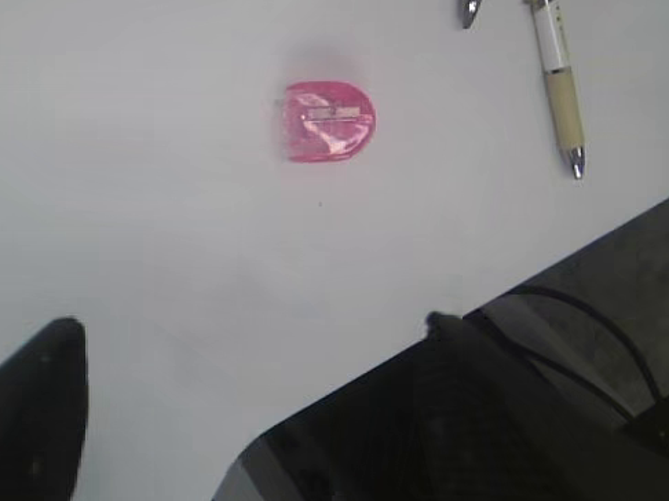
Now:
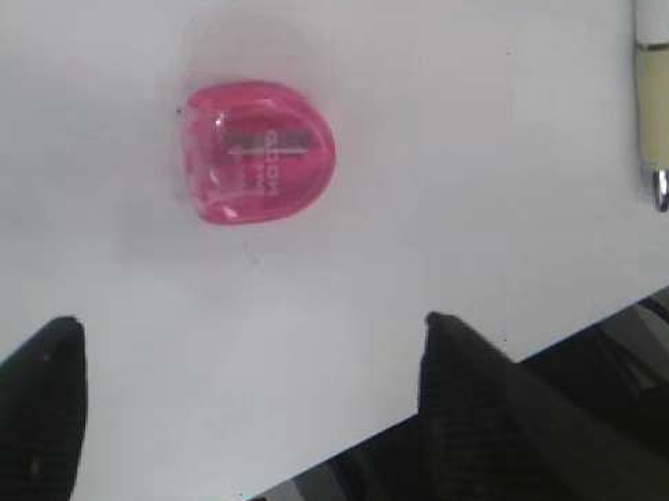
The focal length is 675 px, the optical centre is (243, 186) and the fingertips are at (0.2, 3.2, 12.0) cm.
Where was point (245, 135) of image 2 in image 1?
[319, 107]
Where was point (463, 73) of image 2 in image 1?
[444, 86]
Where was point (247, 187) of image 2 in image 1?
[322, 139]
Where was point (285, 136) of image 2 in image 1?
[344, 109]
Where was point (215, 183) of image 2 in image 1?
[301, 138]
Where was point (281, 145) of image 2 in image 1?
[342, 114]
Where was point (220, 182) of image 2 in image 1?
[305, 137]
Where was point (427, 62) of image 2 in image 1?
[423, 79]
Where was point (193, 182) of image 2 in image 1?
[286, 140]
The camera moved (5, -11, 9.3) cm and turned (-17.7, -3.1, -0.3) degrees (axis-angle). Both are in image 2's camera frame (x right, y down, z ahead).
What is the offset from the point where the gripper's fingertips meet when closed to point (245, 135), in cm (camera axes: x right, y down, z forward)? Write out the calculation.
Match in image 1: (319, 107)
Lens distortion: small
Without the rotation = (319, 107) rotated by (17.7, 3.1, 0.3) degrees = (366, -121)
Parallax in y = -121 - 135 = -256 px
Pixels from centre = -121 - 186 = -307 px
Depth = (focal length * move down - pixels from centre * move ahead) / parallax = (675 * (-11) - (-307) * 9.3) / (-256) = (-7425 - (-2855.1)) / (-256) = -4569.9 / (-256) = 17.9 cm
Right of the camera = (x - centre x) * depth / focal length = (245 - 243) * 17.9 / 675 = 0.1 cm
Down from the camera = (y - centre y) * depth / focal length = (135 - 186) * 17.9 / 675 = -1.4 cm
From the fingertips = (right, down, depth) - fingertips = (0.1, -1.4, 17.9) - (0.2, 3.2, 12.0) = (-0.1, -4.6, 5.9) cm
Between the fingers? no
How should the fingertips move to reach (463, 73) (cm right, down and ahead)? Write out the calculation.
Match in image 1: (444, 86)
Lens distortion: small
Without the rotation = (444, 86) rotated by (17.7, 3.1, 0.3) degrees = (509, -148)
Parallax in y = -148 - 73 = -221 px
Pixels from centre = -148 - 186 = -334 px
Depth = (focal length * move down - pixels from centre * move ahead) / parallax = (675 * (-11) - (-334) * 9.3) / (-221) = (-7425 - (-3106.2)) / (-221) = -4318.8 / (-221) = 19.5 cm
Right of the camera = (x - centre x) * depth / focal length = (463 - 243) * 19.5 / 675 = 6.4 cm
Down from the camera = (y - centre y) * depth / focal length = (73 - 186) * 19.5 / 675 = -3.3 cm
From the fingertips = (right, down, depth) - fingertips = (6.4, -3.3, 19.5) - (0.2, 3.2, 12.0) = (6.2, -6.5, 7.5) cm
Between the fingers? no
